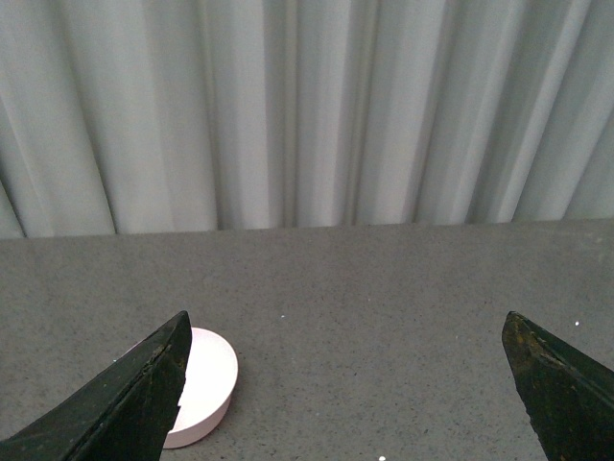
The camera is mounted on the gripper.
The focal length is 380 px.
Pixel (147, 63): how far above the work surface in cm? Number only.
28.0
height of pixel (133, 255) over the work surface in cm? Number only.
0.0
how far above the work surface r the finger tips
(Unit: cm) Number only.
28.3
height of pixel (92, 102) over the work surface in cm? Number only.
22.2
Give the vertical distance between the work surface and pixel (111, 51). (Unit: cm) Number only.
29.3
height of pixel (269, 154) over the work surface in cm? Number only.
13.9
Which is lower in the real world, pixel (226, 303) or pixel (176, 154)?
pixel (226, 303)
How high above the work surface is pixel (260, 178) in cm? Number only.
9.5
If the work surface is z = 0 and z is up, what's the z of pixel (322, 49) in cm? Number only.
30.3
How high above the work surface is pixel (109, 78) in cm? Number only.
25.8
